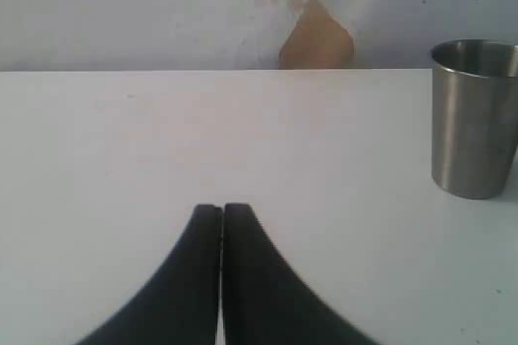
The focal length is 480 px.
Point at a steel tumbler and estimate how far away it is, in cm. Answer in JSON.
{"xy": [479, 118], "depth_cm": 38.9}
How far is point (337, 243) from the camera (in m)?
0.39
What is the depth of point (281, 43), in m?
0.74
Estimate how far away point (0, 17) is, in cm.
76.3
